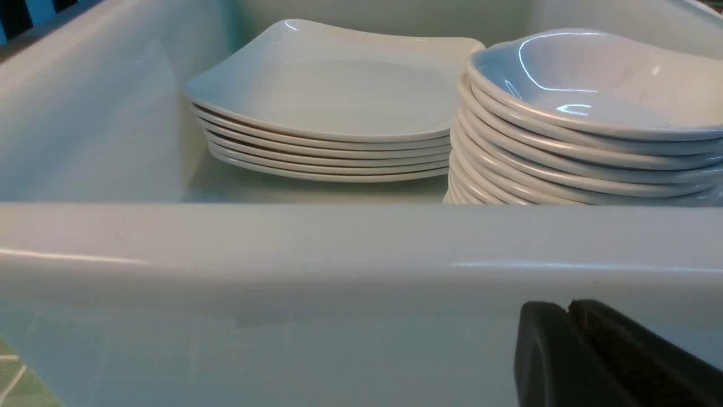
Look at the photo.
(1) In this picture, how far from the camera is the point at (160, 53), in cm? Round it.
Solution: Roughly 37cm.
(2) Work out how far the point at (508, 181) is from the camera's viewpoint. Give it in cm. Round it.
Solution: About 23cm from the camera.
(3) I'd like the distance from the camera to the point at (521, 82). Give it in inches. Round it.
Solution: Close to 10in.
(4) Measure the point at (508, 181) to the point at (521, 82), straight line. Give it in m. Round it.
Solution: Best guess: 0.06m.
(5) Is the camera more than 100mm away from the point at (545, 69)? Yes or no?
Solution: Yes.
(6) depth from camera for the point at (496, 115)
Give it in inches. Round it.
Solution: Roughly 9in from the viewpoint.
